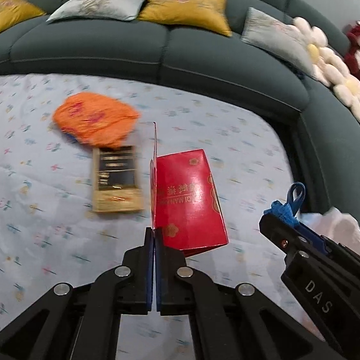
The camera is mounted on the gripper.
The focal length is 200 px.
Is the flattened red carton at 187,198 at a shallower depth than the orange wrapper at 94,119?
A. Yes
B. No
A

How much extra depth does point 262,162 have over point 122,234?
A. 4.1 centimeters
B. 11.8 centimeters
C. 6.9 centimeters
B

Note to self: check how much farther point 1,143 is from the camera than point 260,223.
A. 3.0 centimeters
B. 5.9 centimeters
B

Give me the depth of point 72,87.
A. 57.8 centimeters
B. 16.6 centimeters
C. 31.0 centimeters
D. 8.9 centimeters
C

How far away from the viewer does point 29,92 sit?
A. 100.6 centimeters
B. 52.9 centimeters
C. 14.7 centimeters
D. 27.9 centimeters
D

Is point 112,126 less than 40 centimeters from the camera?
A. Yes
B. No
A

